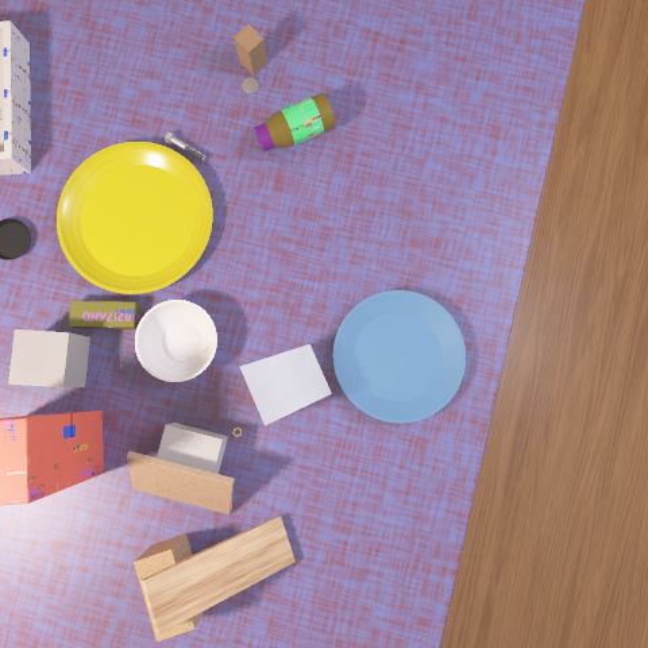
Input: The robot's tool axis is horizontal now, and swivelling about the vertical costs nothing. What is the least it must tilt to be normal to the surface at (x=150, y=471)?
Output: 37°
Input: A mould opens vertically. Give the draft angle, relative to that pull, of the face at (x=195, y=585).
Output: 57°
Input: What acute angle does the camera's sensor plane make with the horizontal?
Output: 6°
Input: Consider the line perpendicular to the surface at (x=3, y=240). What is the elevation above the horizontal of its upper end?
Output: 90°
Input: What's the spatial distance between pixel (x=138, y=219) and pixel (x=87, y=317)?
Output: 13 cm
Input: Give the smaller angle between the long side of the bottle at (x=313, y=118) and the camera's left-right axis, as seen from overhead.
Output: 24°
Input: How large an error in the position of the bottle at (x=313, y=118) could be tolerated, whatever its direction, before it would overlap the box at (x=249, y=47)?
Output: 6 cm
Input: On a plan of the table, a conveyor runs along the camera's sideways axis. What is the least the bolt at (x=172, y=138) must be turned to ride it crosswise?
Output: 63°
